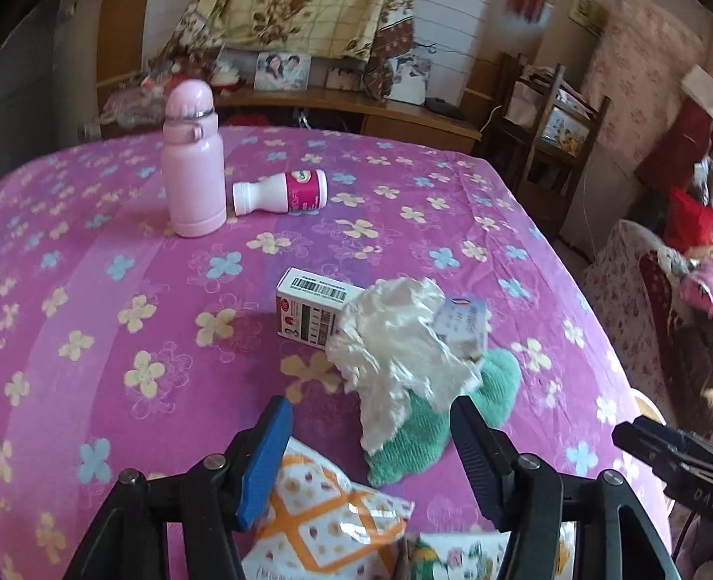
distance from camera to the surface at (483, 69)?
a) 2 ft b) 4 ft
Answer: b
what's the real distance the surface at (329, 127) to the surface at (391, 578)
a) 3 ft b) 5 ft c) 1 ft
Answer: b
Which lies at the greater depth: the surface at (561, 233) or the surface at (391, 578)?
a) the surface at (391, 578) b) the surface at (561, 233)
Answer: b
